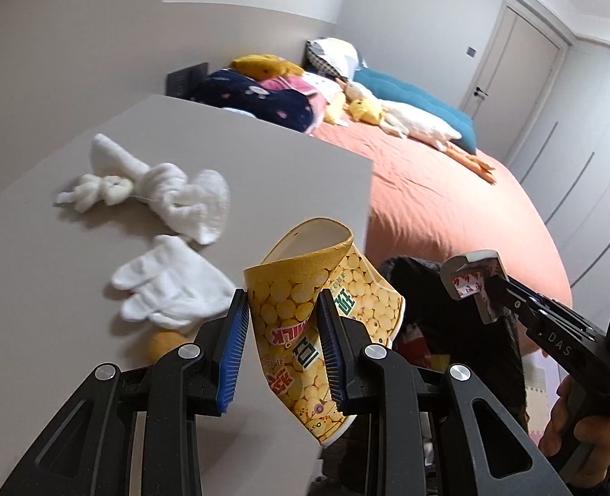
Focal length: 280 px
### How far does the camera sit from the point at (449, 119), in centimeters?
The depth is 163.9 cm.

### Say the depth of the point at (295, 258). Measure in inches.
4.2 in.

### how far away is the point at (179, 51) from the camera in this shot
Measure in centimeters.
Looks like 48.5 cm.

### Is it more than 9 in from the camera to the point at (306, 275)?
no

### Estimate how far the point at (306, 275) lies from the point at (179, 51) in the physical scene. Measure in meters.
0.666 m

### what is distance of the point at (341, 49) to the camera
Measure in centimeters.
Its depth is about 162.9 cm.

